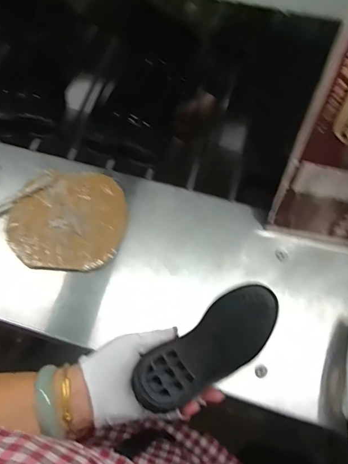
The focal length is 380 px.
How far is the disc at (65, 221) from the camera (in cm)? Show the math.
Edges: (6, 222), (127, 222)
Actual span: about 16.1 cm
Apparent span = 127 - 6 = 121 px
Distance from the camera = focal length * actual span / apparent span = 380 * 16.1 / 121 = 50.6 cm
